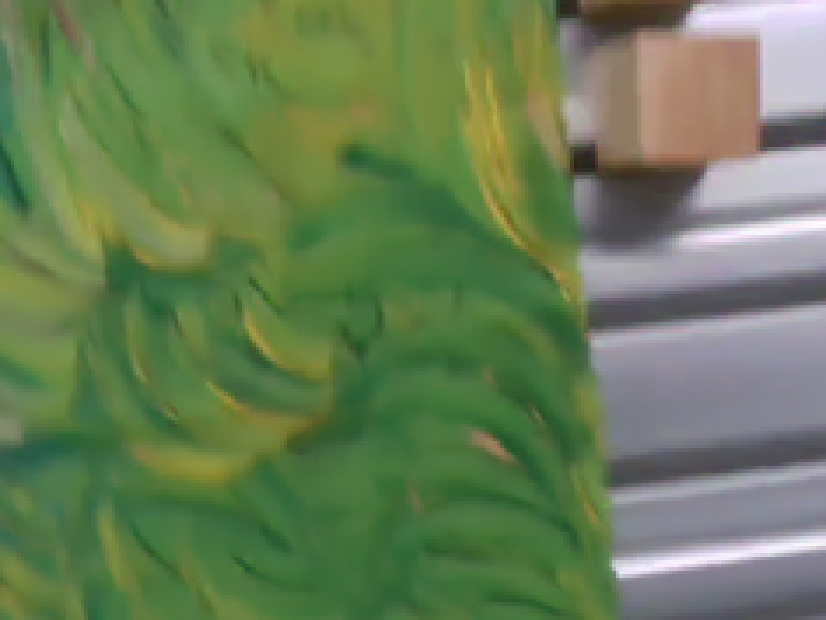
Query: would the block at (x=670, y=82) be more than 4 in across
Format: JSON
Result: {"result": false}
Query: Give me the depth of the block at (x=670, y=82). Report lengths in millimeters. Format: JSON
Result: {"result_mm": 367}
